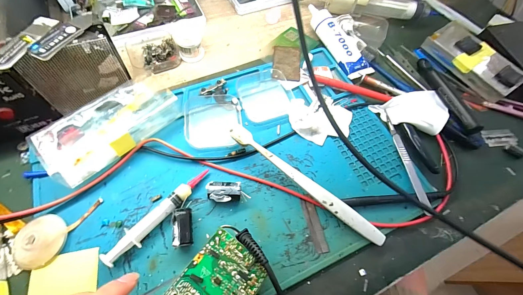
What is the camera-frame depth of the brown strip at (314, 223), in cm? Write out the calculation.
Opposite edges: (307, 201), (323, 253)
Actual size parallel to the image plane ≈ 5.4 cm
Size in the image = √((323 - 307)² + (253 - 201)²) = 54 px
Focal length ≈ 250 px
Depth = focal length × actual size / size in the image = 250 × 5.4 / 54 = 25.0 cm
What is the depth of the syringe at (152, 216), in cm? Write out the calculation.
Opposite edges: (102, 262), (209, 170)
Actual size parallel to the image plane ≈ 13.3 cm
Size in the image = √((209 - 102)² + (262 - 170)²) = 141 px
Depth = focal length × actual size / size in the image = 250 × 13.3 / 141 = 23.6 cm
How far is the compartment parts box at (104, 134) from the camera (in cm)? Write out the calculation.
Opposite edges: (46, 172), (171, 91)
Actual size parallel to the image plane ≈ 15.7 cm
Size in the image = √((171 - 46)² + (172 - 91)²) = 149 px
Depth = focal length × actual size / size in the image = 250 × 15.7 / 149 = 26.3 cm
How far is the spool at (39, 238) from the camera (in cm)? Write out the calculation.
Opposite edges: (15, 263), (63, 219)
Actual size parallel to the image plane ≈ 5.7 cm
Size in the image = √((63 - 15)² + (263 - 219)²) = 65 px
Depth = focal length × actual size / size in the image = 250 × 5.7 / 65 = 21.9 cm
